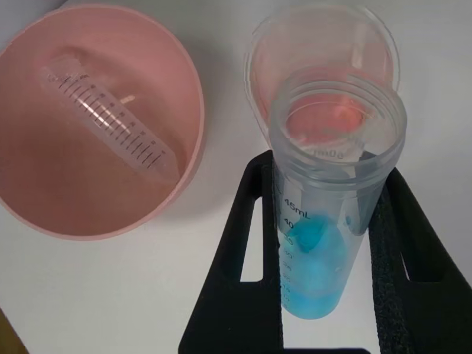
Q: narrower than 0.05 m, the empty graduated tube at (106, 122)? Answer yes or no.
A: yes
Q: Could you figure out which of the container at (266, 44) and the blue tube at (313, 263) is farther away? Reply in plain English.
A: Farther: the container
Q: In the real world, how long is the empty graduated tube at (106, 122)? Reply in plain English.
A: I'd put the empty graduated tube at (106, 122) at 0.109 m.
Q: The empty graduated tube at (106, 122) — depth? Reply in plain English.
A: The empty graduated tube at (106, 122) sits about 0.257 m away.
